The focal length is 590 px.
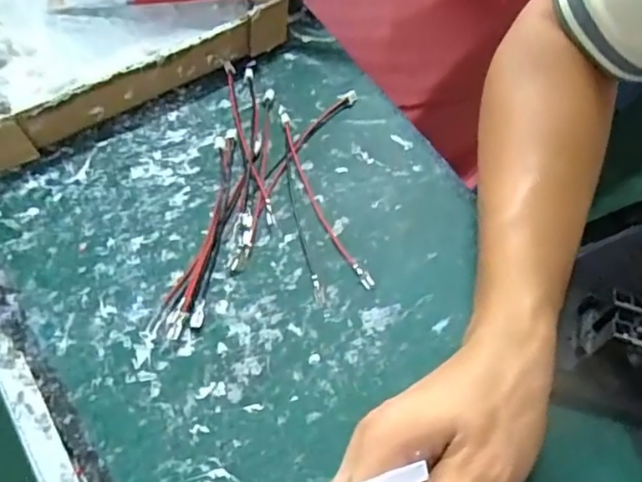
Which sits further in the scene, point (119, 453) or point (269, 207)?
point (269, 207)

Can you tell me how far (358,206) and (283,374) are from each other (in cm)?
11.4

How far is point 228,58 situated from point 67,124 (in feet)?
0.374

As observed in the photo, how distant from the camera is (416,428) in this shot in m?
0.228

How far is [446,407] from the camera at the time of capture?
23.2cm

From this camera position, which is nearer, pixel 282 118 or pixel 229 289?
pixel 229 289

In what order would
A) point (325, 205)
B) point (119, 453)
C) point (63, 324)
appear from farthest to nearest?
point (325, 205) → point (63, 324) → point (119, 453)

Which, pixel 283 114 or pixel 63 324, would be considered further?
pixel 283 114

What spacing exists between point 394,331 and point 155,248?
0.147 metres

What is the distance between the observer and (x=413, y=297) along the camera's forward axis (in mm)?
337

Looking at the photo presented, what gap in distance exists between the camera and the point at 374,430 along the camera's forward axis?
0.770ft

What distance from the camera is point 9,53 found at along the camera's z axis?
0.418 meters

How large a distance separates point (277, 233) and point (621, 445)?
8.76 inches

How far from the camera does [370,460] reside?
0.227m

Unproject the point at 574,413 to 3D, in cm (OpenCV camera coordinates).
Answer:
(13.5, 9.2, 30.3)

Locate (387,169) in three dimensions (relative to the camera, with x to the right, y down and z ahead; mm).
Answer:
(43, -46, 379)

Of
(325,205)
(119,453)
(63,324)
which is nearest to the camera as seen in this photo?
(119,453)

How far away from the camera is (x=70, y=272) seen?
344mm

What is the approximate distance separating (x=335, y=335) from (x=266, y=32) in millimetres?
220

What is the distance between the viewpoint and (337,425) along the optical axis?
0.303 metres

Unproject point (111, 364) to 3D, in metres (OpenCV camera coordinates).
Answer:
(-0.110, 0.065, 0.318)

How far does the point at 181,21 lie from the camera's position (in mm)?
442
